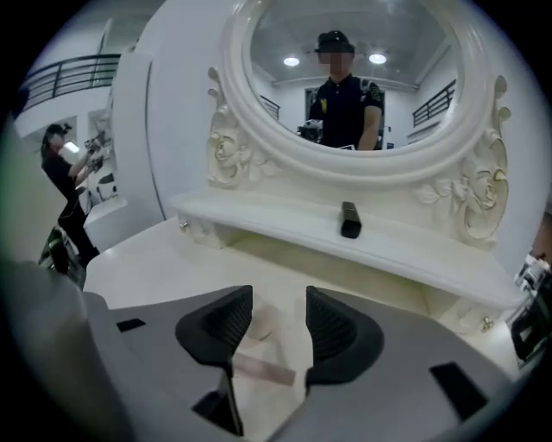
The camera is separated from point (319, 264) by 22 centimeters.
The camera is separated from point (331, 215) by 19 centimeters.
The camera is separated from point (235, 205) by 22 centimeters.
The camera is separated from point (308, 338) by 12 centimeters.
